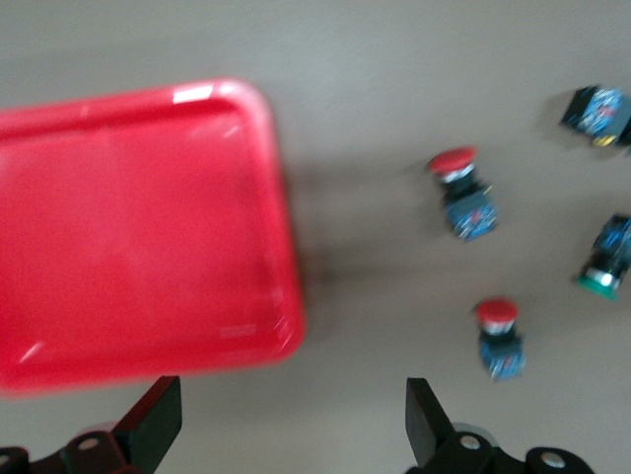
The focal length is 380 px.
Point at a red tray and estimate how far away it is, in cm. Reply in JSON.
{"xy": [148, 262], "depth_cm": 37.3}
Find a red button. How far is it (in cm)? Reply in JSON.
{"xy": [452, 160], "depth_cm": 33.3}
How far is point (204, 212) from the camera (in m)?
0.36
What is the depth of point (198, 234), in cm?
36.6
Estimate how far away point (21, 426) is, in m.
0.43
